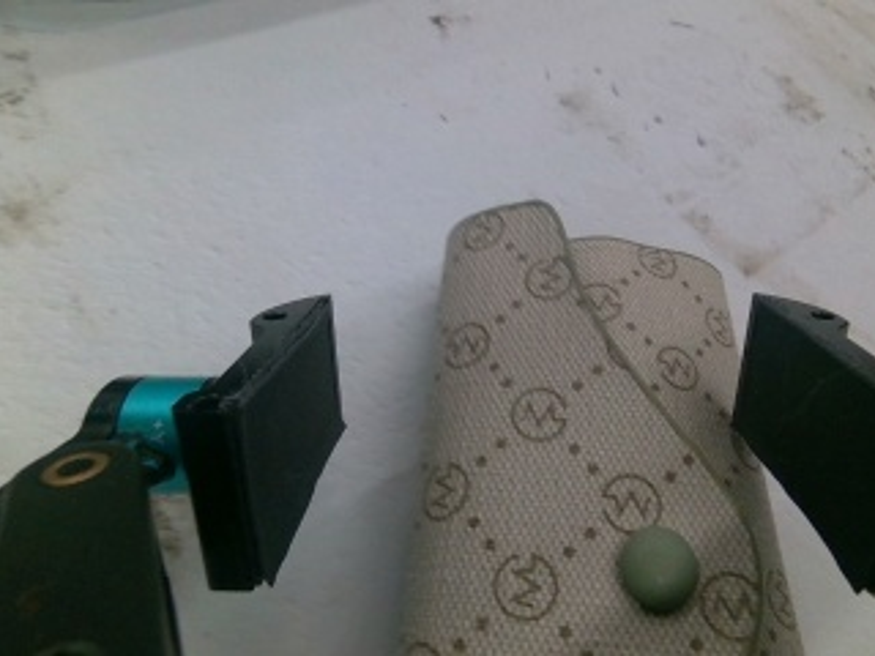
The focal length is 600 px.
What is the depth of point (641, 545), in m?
0.087
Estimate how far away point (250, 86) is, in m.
0.161
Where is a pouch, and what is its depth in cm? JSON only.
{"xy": [564, 438], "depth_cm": 10.0}
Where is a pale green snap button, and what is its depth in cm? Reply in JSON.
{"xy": [657, 569], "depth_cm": 8.8}
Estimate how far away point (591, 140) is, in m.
0.167
